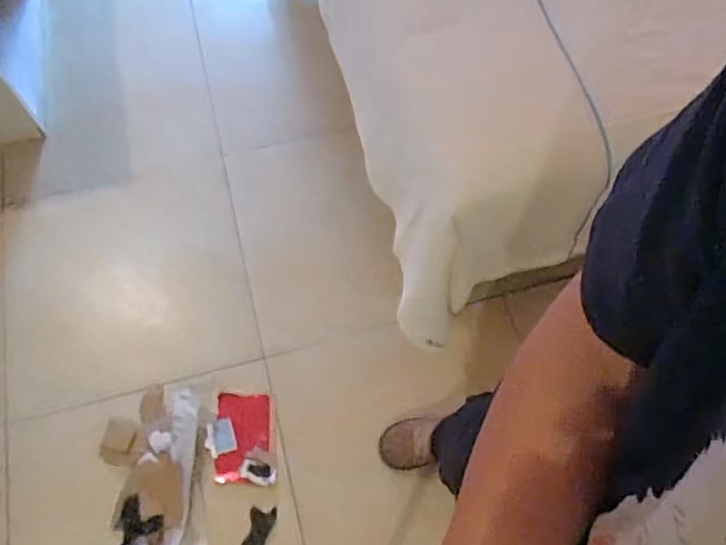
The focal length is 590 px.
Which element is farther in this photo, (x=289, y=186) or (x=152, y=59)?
(x=152, y=59)

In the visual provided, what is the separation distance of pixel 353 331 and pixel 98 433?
2.012ft

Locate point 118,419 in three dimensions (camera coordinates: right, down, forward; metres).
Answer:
(-0.554, 0.332, 1.328)

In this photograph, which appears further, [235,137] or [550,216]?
[235,137]

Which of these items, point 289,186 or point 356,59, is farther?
point 289,186

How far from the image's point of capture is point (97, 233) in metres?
1.517

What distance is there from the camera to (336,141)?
1.604 metres

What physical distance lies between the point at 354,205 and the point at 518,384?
1.256m

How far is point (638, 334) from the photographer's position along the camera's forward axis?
0.911 ft

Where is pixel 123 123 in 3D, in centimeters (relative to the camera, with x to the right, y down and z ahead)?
(-74.6, -46.6, 183.1)

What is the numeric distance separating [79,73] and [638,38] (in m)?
1.585

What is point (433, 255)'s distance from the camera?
1.063 m

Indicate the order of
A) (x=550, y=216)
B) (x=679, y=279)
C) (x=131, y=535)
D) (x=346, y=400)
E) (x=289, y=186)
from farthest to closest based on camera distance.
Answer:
1. (x=289, y=186)
2. (x=346, y=400)
3. (x=131, y=535)
4. (x=550, y=216)
5. (x=679, y=279)

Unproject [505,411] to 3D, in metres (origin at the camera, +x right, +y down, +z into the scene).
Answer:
(0.085, 0.083, 0.350)

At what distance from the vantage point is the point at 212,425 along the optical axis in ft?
4.253

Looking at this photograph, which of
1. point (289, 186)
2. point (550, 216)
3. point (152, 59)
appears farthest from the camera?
point (152, 59)

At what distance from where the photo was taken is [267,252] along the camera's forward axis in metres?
1.527

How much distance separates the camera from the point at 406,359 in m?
1.392

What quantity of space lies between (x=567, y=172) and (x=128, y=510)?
1089 millimetres

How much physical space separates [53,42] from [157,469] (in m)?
1.409

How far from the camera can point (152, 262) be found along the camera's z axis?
1.505m

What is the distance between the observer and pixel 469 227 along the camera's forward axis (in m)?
1.028

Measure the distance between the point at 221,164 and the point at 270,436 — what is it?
0.707m
